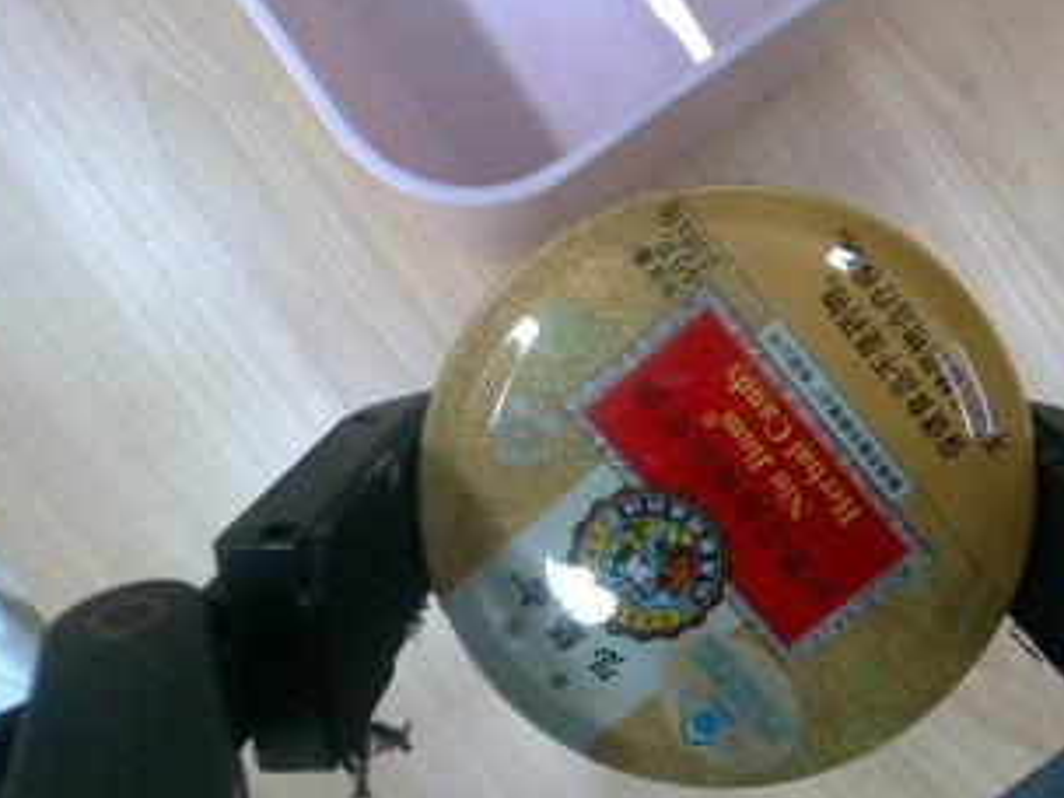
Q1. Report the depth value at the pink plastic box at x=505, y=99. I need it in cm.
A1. 23.9 centimetres

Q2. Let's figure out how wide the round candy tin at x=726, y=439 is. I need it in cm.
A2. 6.7 centimetres

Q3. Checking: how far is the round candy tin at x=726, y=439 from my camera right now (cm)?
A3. 8.1 centimetres

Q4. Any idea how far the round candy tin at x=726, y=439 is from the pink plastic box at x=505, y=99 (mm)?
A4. 194 millimetres

